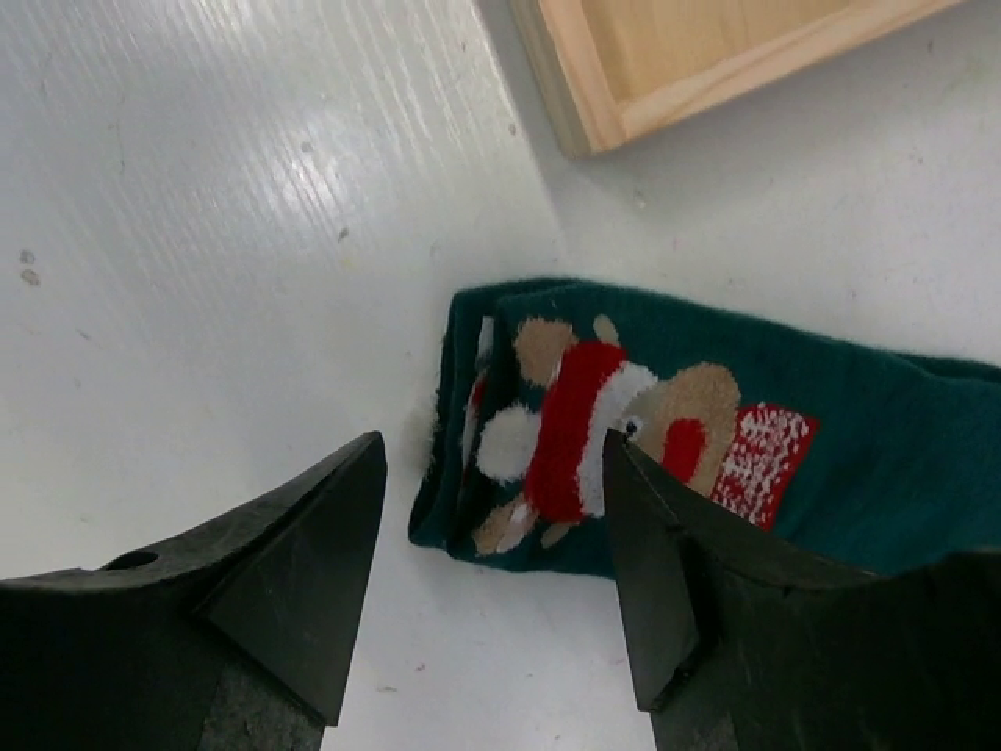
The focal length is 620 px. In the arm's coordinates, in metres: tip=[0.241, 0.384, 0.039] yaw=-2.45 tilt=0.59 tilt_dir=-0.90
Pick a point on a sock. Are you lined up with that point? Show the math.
Sock: pixel (861, 452)
Spot straight below the gripper: (491, 442)
Offset right in the image: about 0.102 m
Offset up in the image: about -0.010 m
Image right, in the arm's axes = (cos(yaw), sin(yaw)) = (cos(-2.45), sin(-2.45)) = (-0.770, -0.638)
Image up, in the arm's axes = (-sin(yaw), cos(yaw)) = (0.638, -0.770)
Move = offset right * image right + offset up * image up = 0.102 * (-0.770, -0.638) + (-0.010) * (0.638, -0.770) = (-0.085, -0.057) m
Goal = tip + move = (0.241, 0.384) + (-0.085, -0.057) = (0.156, 0.327) m
Distance to move = sqrt((-0.085)^2 + (-0.057)^2) = 0.102 m
Lined up (within 0.02 m)? 0.102 >= 0.02, so no
